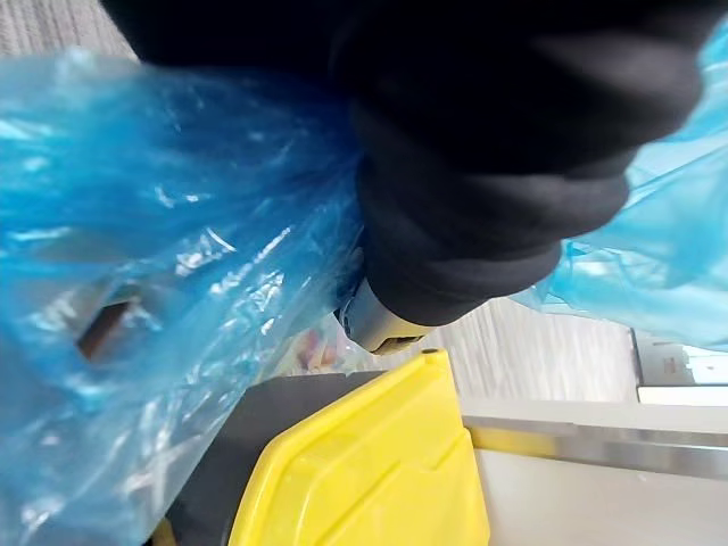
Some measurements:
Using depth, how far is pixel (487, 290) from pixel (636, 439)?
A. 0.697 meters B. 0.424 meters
B.

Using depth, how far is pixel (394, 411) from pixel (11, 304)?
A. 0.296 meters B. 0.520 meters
A.

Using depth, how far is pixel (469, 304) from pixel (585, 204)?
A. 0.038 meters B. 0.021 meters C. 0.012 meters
A.

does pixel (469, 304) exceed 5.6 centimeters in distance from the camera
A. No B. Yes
B.

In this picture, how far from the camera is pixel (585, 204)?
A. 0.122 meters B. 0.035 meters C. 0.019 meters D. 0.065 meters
D.

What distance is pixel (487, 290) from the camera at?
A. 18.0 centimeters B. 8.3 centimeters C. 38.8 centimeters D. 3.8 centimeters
B.

